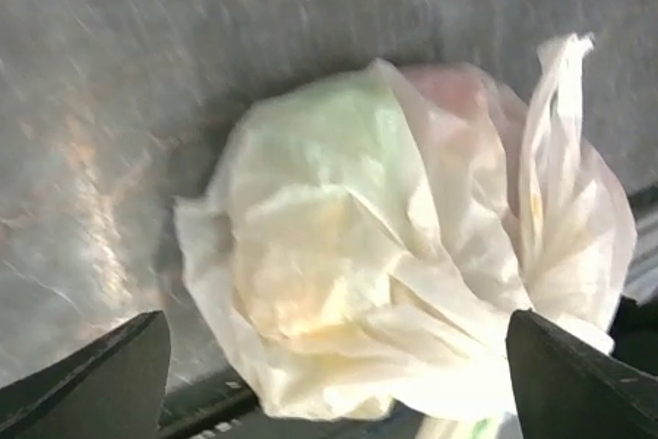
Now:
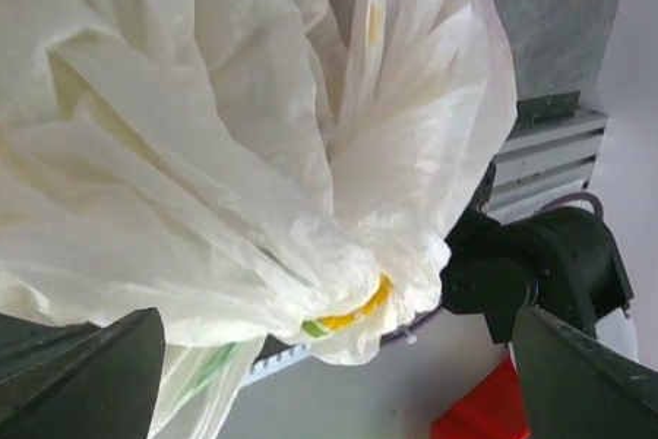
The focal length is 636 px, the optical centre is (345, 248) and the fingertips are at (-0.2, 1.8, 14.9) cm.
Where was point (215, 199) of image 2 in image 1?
[475, 334]
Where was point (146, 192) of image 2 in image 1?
[441, 336]
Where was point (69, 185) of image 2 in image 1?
[400, 338]
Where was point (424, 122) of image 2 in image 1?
[581, 262]
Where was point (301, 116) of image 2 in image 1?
[511, 276]
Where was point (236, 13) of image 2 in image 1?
[463, 225]
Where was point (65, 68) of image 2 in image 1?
[392, 278]
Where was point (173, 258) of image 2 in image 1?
[457, 369]
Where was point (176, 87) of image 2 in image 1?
[447, 276]
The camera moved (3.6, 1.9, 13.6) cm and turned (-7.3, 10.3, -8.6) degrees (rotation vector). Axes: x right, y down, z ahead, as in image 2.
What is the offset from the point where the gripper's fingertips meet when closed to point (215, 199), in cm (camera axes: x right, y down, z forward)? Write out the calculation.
In image 1: (475, 334)
Lens distortion: small
With the camera's turn undone = (475, 334) rotated by (7.3, -10.3, 8.6) degrees = (351, 261)
Shift in x = 351 - 215 = 136 px
Pixels from centre = 351 - 345 = 6 px
Depth = (focal length * move right - pixels from centre * move ahead) / shift = (636 * 3.6 - 6 * 13.6) / 136 = (2289.6 - 81.6) / 136 = 2208 / 136 = 16.2 cm
Right of the camera = (x - centre x) * depth / focal length = (215 - 345) * 16.2 / 636 = -3.3 cm
Down from the camera = (y - centre y) * depth / focal length = (199 - 248) * 16.2 / 636 = -1.2 cm
From the fingertips = (right, down, depth) - fingertips = (-3.3, -1.2, 16.2) - (-0.2, 1.8, 14.9) = (-3.1, -3.0, 1.3) cm
Between the fingers? no
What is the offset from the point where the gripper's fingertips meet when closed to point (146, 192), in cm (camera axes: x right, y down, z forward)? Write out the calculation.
In image 1: (441, 336)
Lens distortion: small
With the camera's turn undone = (441, 336) rotated by (7.3, -10.3, 8.6) degrees = (318, 259)
Shift in x = 318 - 146 = 172 px
Pixels from centre = 318 - 345 = -27 px
Depth = (focal length * move right - pixels from centre * move ahead) / shift = (636 * 3.6 - (-27) * 13.6) / 172 = (2289.6 - (-367.2)) / 172 = 2656.8 / 172 = 15.4 cm
Right of the camera = (x - centre x) * depth / focal length = (146 - 345) * 15.4 / 636 = -4.8 cm
Down from the camera = (y - centre y) * depth / focal length = (192 - 248) * 15.4 / 636 = -1.4 cm
From the fingertips = (right, down, depth) - fingertips = (-4.8, -1.4, 15.4) - (-0.2, 1.8, 14.9) = (-4.6, -3.2, 0.5) cm
Between the fingers? no
